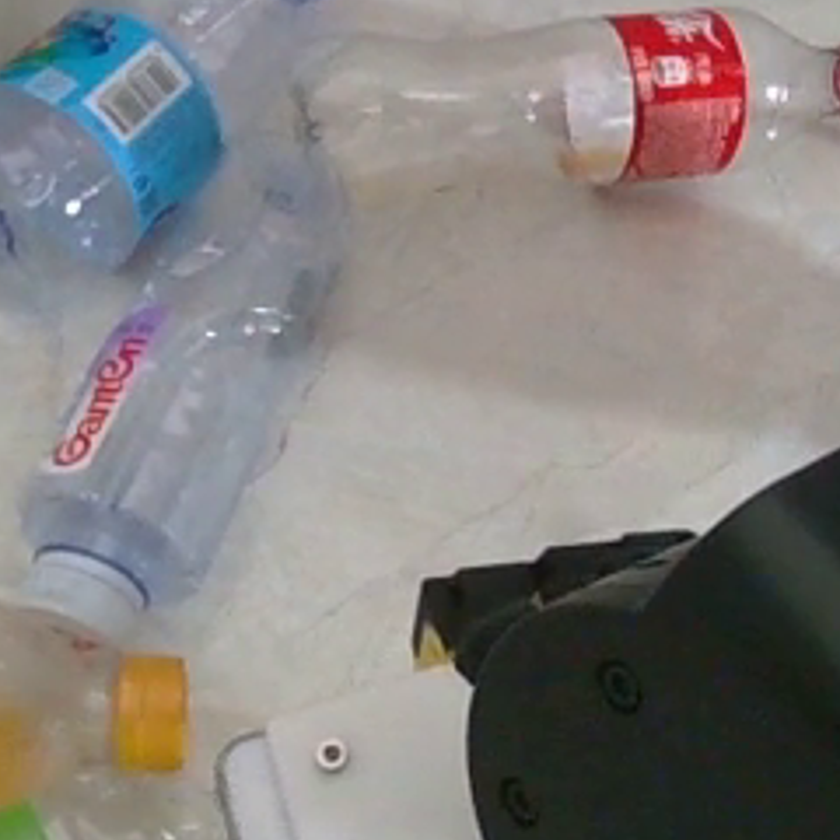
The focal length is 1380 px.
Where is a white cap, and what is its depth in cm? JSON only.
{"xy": [85, 589], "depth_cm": 36.1}
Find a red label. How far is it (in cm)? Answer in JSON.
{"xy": [691, 82], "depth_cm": 49.0}
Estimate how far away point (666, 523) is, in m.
0.45
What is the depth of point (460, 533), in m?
0.44
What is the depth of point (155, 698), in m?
0.34
